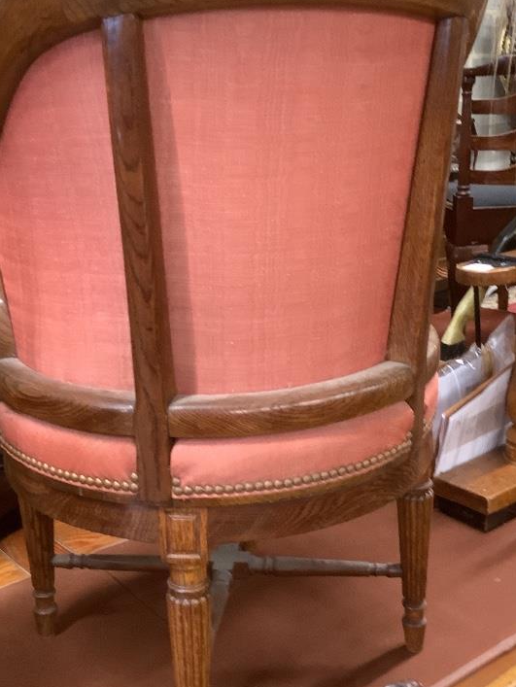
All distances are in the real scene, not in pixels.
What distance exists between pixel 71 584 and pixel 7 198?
0.73 m

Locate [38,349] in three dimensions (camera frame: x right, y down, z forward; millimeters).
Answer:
(-243, 7, 970)

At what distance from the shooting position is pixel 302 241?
2.88 feet

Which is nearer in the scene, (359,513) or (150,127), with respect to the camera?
(150,127)

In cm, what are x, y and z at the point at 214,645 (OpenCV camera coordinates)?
(-6, 44, 125)

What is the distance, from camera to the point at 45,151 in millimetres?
870

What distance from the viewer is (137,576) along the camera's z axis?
1456 mm

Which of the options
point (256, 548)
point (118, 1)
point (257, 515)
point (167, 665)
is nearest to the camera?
point (118, 1)

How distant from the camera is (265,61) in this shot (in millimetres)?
801

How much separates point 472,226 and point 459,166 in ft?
0.57

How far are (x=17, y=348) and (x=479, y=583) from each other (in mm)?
843

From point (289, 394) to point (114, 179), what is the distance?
0.28 m

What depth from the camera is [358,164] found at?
88cm

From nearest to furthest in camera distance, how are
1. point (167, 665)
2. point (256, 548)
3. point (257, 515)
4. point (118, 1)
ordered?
point (118, 1)
point (257, 515)
point (167, 665)
point (256, 548)

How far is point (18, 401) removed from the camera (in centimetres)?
96

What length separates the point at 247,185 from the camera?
838 mm

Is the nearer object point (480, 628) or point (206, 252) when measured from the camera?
point (206, 252)

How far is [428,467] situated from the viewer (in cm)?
109

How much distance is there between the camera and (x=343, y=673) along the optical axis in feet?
3.85

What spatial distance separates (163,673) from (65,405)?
19.4 inches

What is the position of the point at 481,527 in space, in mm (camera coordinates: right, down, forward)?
(411, 338, 1581)

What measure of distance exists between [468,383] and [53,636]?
2.98ft

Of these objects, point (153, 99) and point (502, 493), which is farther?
point (502, 493)
